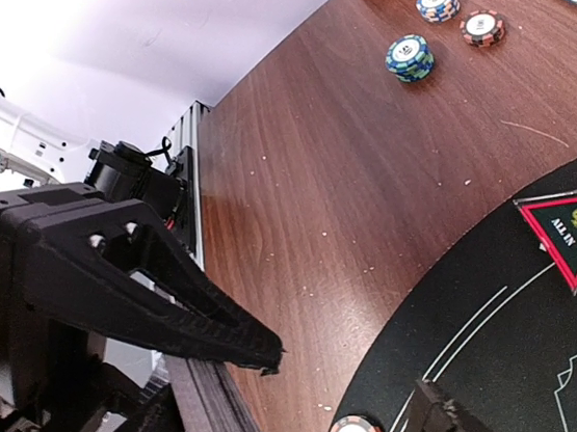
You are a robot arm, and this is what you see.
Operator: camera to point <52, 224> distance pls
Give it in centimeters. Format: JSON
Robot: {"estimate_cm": 7.8}
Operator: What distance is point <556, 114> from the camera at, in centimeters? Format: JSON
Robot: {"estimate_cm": 18.8}
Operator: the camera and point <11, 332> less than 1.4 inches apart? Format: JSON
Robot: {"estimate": false}
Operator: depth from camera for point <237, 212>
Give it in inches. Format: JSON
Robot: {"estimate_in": 15.6}
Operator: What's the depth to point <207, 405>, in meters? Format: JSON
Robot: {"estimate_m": 0.081}
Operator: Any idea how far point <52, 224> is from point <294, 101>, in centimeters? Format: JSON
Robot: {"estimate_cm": 35.6}
